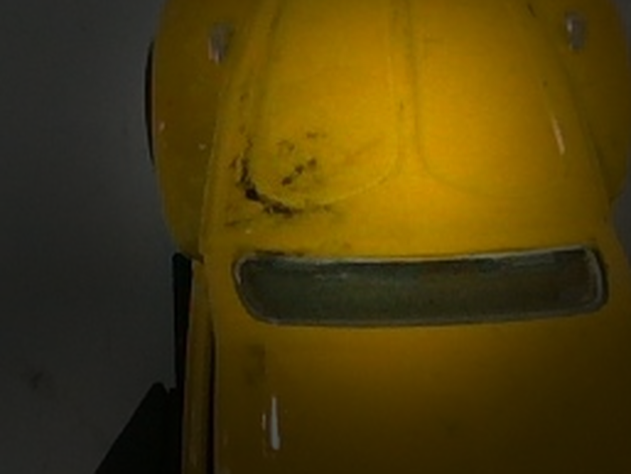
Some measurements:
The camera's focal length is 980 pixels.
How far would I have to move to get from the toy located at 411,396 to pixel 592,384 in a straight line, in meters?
0.015 m
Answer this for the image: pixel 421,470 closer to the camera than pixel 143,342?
yes
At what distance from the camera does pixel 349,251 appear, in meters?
0.085 m
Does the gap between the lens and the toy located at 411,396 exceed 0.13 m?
no
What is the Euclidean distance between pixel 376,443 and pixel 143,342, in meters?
0.041 m
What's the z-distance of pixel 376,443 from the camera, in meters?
0.077 m
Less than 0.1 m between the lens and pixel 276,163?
yes
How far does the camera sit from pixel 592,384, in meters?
0.081 m
